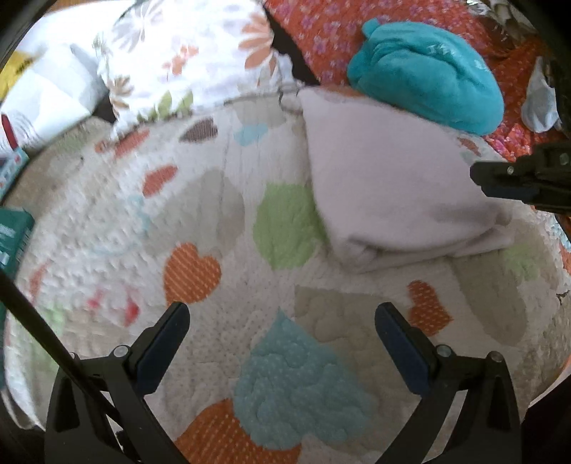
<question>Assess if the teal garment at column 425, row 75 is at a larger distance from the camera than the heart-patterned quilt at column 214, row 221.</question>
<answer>yes</answer>
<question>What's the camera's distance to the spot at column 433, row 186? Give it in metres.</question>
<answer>approx. 0.152 m</answer>
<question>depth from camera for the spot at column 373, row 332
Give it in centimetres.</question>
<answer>approx. 12.4 cm</answer>
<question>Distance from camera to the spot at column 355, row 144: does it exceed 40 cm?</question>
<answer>no</answer>
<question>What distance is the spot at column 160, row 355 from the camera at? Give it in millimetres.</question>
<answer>approx. 70 mm</answer>
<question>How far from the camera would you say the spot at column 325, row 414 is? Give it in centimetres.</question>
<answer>approx. 9.6 cm</answer>
